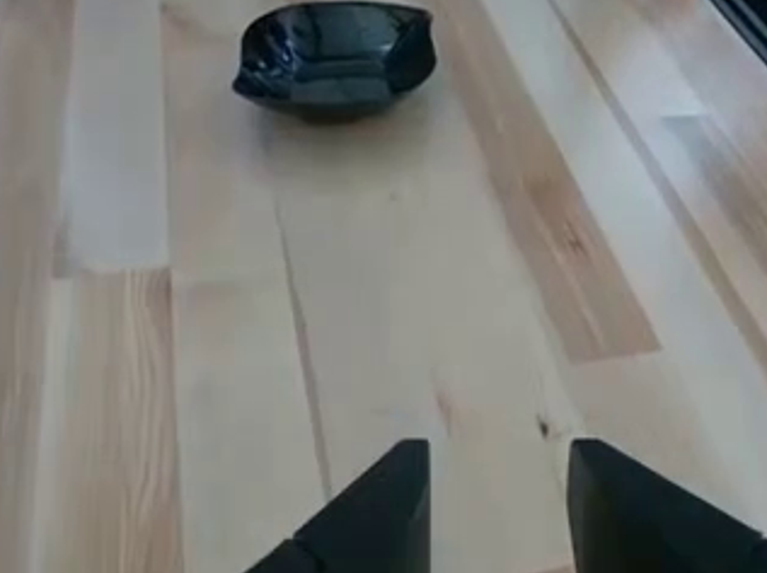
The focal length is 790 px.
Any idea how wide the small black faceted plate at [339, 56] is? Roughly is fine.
4 inches
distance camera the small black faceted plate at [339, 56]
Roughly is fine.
14 inches
